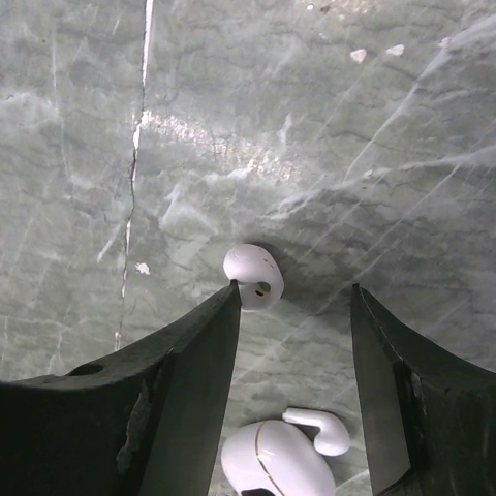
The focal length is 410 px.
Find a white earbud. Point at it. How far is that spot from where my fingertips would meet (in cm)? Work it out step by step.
Where the fingertips would meet: pixel (293, 296), depth ≈ 14.9 cm
White earbud: pixel (332, 441), depth ≈ 17.4 cm
Ahead = object depth - fingertip depth = 17.4 - 14.9 = 2.5 cm
Right of the fingertips ≈ 1.6 cm
Down from the fingertips ≈ 6.6 cm
Straight-line distance = √(ahead² + right² + down²) = √(2.5² + 1.6² + 6.6²) = 7.2 cm
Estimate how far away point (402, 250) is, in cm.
14.1
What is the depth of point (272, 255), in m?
0.156
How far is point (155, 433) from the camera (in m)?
0.070
